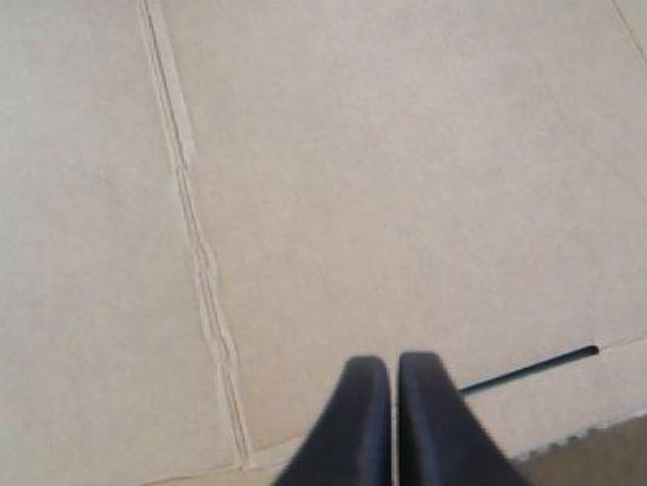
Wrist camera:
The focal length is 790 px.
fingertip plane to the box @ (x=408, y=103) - 21.3 cm
